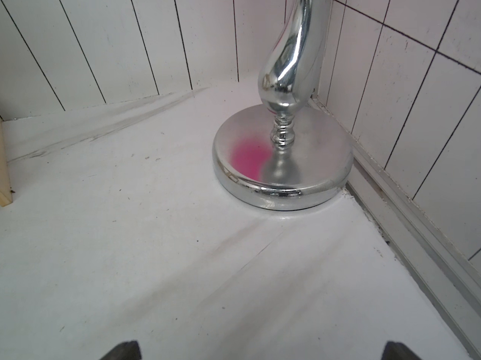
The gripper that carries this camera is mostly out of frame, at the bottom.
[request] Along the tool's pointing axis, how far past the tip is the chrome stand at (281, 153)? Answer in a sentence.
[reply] Counting only the direction the gripper points, the chrome stand at (281, 153) is ahead of the jaw tips by 19.9 cm.
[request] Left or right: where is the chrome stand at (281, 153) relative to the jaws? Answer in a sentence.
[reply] Compared with the jaws, the chrome stand at (281, 153) is off to the right.
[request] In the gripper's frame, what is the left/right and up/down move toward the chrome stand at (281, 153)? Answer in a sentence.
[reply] The alignment correction needed for the chrome stand at (281, 153) in the end effector's frame is 1.9 cm right and 2.0 cm up.
